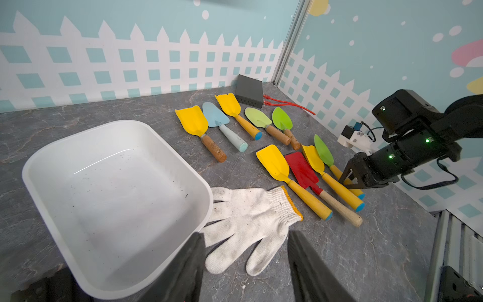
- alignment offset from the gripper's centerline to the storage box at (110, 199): left by 221 mm / down by 110 mm
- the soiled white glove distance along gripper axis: 178 mm
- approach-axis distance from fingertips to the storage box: 149 mm
